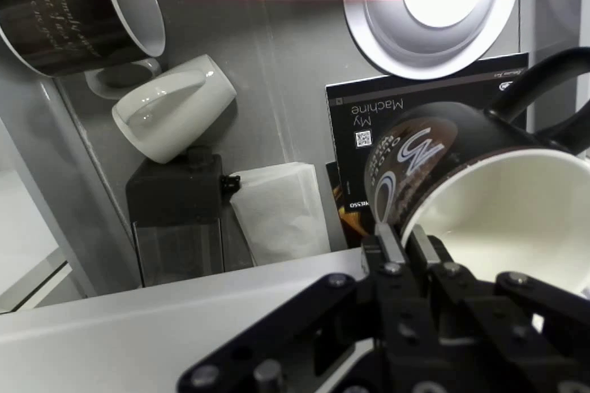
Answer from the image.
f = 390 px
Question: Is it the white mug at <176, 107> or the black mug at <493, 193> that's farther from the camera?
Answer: The white mug

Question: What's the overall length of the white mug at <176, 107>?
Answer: 11 cm

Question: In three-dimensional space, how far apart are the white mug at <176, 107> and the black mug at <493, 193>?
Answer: 28 cm

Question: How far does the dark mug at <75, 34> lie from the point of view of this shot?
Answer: 31 cm

